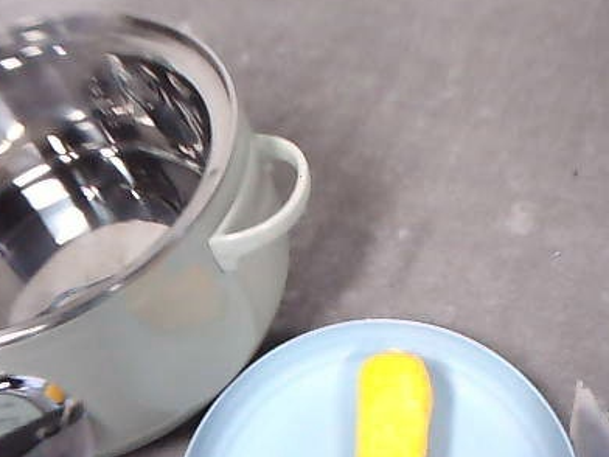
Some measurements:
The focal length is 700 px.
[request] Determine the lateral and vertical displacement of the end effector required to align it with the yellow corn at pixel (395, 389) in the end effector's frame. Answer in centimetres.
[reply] 3.0 right and 10.4 down
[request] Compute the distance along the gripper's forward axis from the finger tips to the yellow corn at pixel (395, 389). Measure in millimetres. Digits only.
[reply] 194
